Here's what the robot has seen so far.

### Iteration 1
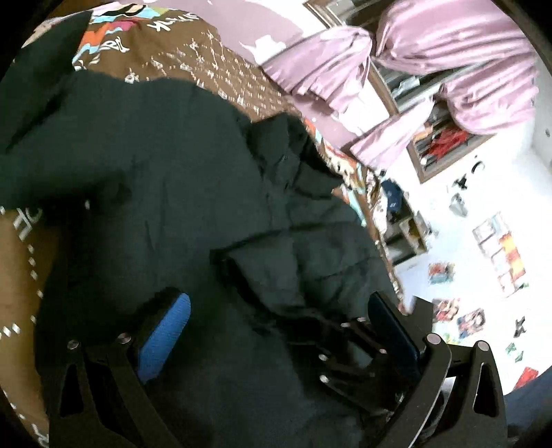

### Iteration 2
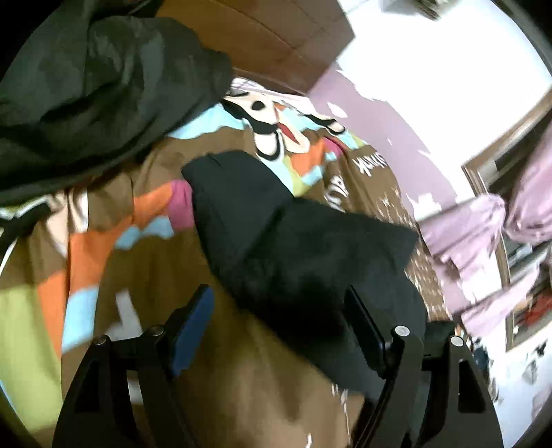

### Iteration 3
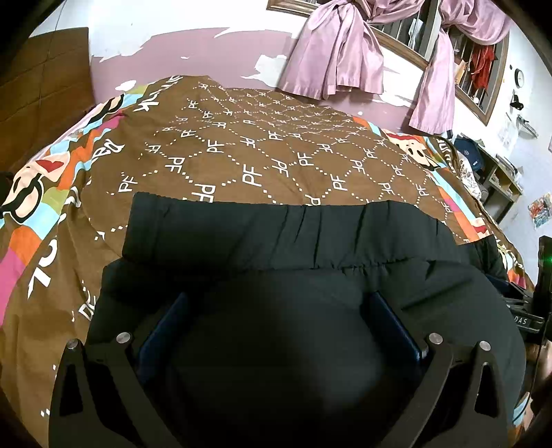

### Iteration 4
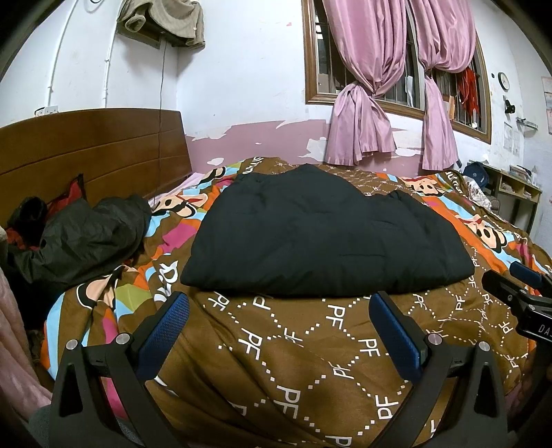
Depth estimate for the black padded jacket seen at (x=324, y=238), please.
It's about 0.9 feet away.
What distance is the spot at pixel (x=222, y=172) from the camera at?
Roughly 3.7 feet from the viewpoint.
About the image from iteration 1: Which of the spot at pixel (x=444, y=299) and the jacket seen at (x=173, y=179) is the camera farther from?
Looks like the spot at pixel (x=444, y=299).
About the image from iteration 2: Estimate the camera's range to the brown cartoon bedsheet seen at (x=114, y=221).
Around 0.4 feet.
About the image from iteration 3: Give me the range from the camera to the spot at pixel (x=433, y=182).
About 1.3 feet.
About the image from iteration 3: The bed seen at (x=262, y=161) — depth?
I'd say 1.0 feet.
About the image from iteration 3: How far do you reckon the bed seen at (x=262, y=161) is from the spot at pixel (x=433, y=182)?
I'd say 1.3 feet.
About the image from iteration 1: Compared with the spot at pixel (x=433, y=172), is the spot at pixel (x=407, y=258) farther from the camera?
yes
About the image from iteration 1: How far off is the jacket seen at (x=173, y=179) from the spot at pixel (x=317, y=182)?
Around 1.1 feet.
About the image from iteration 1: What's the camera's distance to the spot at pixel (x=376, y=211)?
Looks like 4.2 feet.
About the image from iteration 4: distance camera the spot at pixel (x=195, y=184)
Close to 3.9 feet.
